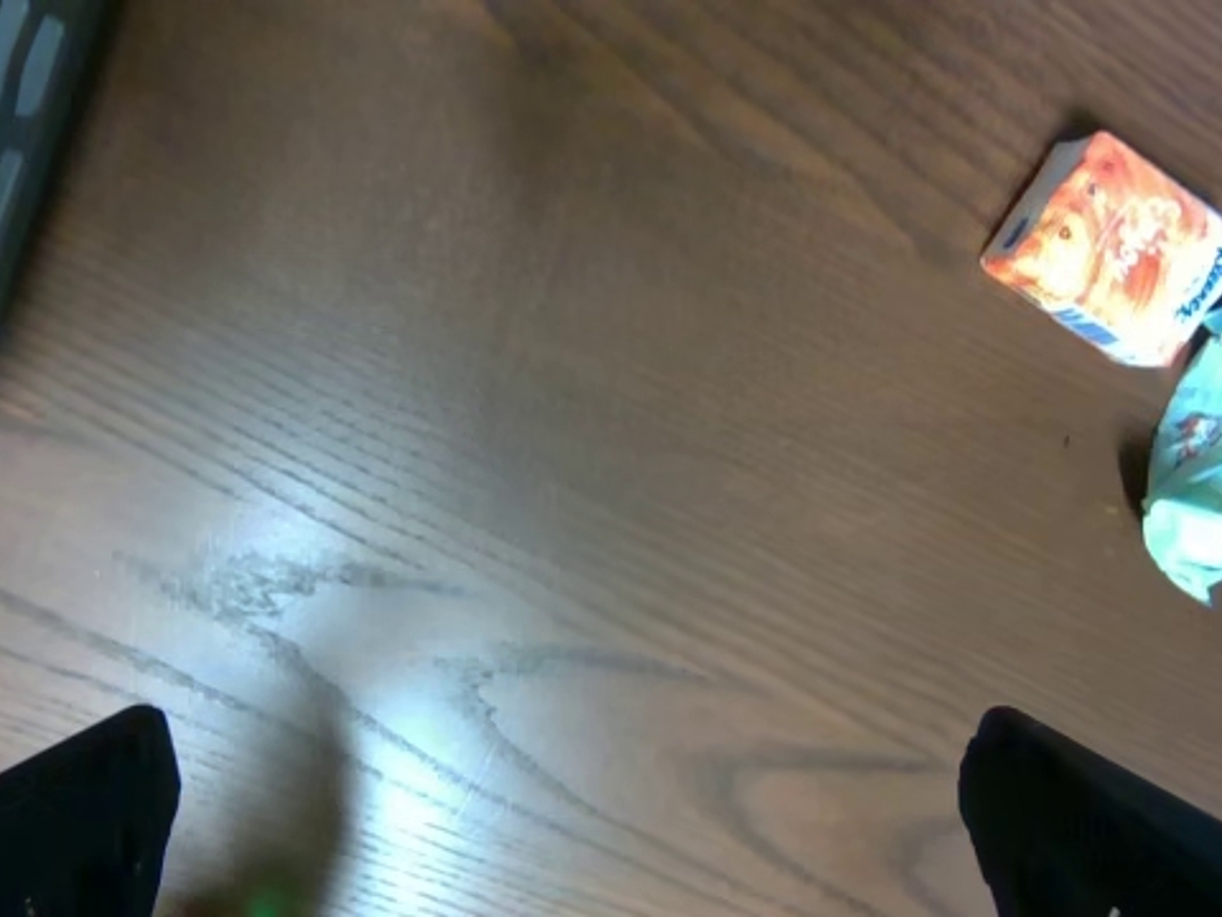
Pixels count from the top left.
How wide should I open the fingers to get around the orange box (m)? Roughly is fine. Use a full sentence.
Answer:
To fit around the orange box, the fingers should spread 0.07 metres.
